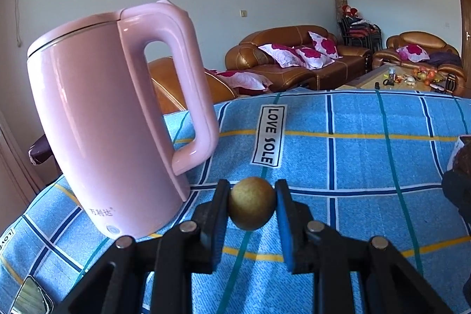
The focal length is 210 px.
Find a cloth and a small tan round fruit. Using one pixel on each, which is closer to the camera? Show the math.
Cloth: pixel (363, 169), depth ≈ 22.1 cm
Small tan round fruit: pixel (252, 203), depth ≈ 10.0 cm
Comparison: 10.0 < 22.1
Answer: small tan round fruit
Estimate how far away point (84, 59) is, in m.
0.119
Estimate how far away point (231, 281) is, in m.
0.136
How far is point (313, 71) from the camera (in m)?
2.059
